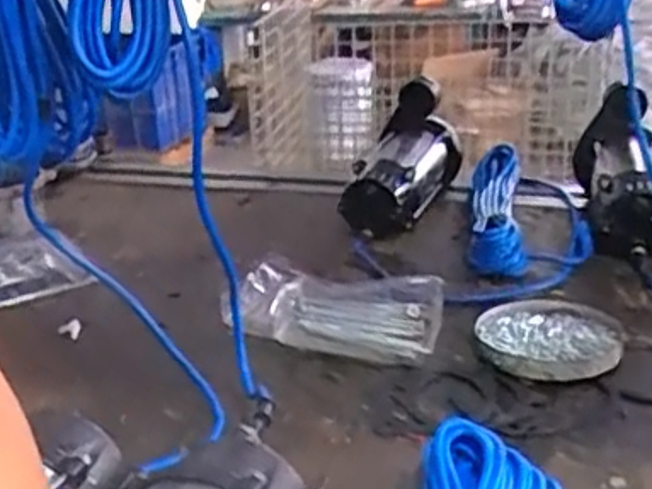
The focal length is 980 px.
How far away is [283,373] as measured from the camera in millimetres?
959

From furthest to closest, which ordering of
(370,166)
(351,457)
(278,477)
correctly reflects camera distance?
(370,166) > (351,457) > (278,477)

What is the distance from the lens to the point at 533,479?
771 mm

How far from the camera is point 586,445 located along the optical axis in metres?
0.839

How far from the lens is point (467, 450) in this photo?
79.0 cm

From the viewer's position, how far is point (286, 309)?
1.043 m

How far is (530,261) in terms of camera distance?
118.6 centimetres

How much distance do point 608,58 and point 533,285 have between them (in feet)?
5.707

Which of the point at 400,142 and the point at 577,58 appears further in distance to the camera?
the point at 577,58

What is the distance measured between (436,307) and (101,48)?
0.476m

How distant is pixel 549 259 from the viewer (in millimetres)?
1176

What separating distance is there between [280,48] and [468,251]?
1.272m

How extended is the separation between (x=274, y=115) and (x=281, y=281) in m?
1.570

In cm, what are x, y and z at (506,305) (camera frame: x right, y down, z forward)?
(18.9, 6.5, 103.6)

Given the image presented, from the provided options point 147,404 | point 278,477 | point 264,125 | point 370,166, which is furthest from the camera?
point 264,125

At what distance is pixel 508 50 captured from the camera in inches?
108.42

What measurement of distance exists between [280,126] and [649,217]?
1599mm

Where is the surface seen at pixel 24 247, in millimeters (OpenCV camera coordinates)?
(-396, 4, 1262)

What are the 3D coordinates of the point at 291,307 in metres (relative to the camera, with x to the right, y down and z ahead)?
(-0.037, 0.068, 1.054)

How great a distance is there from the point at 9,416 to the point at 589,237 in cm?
88.4

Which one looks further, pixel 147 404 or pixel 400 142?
pixel 400 142

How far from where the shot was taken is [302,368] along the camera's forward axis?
0.971m

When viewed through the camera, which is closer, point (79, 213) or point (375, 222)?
point (375, 222)
